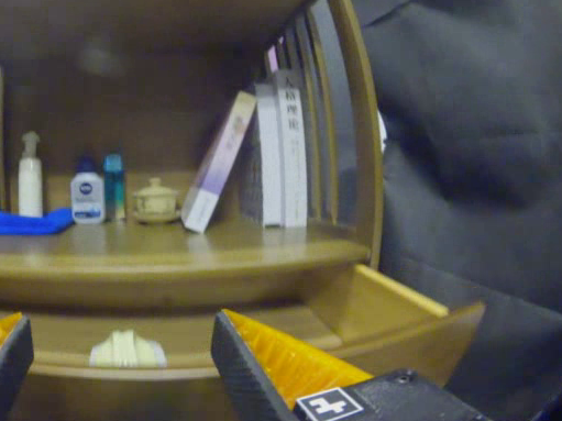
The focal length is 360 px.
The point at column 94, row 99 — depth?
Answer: 57.0 centimeters
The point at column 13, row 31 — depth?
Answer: 35.4 centimeters
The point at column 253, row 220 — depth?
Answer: 59.5 centimeters
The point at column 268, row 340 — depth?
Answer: 12.4 centimeters
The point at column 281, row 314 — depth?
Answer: 45.8 centimeters
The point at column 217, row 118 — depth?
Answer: 65.7 centimeters
